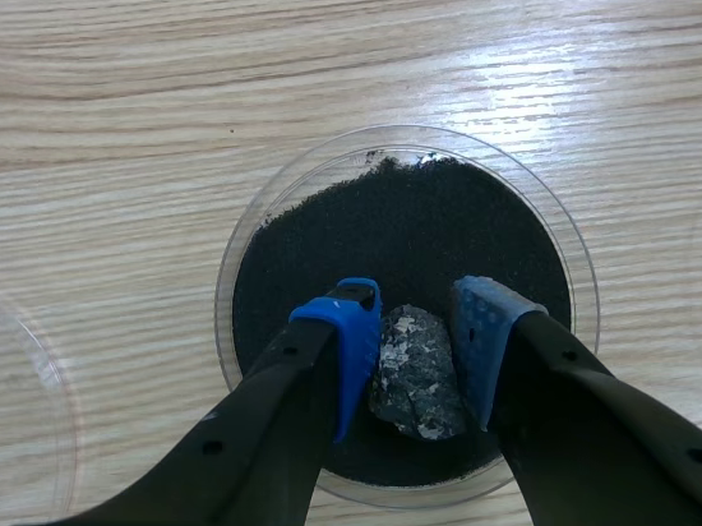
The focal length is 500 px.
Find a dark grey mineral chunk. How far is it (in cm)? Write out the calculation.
Location: (414, 393)
Opposite edges: (376, 382), (452, 366)
Apparent size = sqrt((452 - 376)^2 + (382 - 366)^2) = 78 px
Real size: about 2.2 cm
Distance = focal length * real size / apparent size = 500 * 2.2 / 78 = 14.1 cm
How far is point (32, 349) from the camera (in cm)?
12.8
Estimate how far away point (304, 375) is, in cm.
10.1
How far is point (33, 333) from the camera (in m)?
0.129
